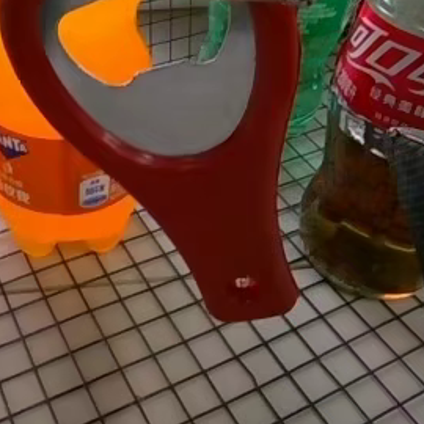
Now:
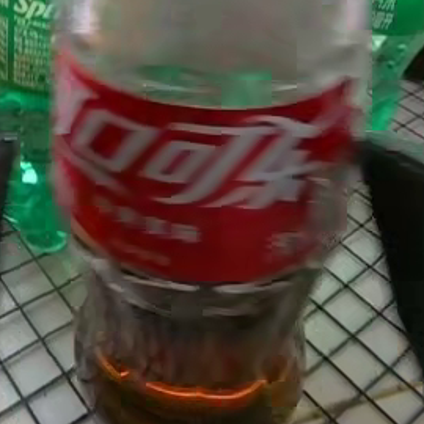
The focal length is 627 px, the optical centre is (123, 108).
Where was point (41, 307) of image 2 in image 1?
hidden
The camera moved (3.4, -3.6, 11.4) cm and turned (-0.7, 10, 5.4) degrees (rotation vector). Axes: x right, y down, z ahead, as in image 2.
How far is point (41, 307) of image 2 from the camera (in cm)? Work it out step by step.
Match in image 1: hidden, so can't triangulate
Estimated depth: about 18.4 cm
